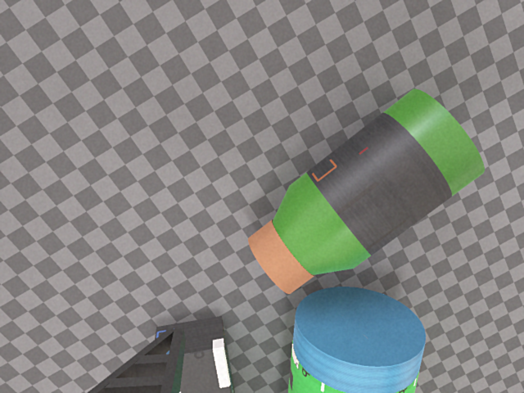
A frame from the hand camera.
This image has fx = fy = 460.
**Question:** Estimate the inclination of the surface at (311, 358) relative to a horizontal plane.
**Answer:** 60°

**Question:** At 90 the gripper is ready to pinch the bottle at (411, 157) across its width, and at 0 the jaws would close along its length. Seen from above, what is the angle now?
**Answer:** 36°

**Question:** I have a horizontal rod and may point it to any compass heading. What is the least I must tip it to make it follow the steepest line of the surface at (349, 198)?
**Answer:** 33°

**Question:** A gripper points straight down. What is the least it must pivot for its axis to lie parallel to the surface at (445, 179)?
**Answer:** 78°

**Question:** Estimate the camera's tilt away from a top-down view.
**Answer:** 23°

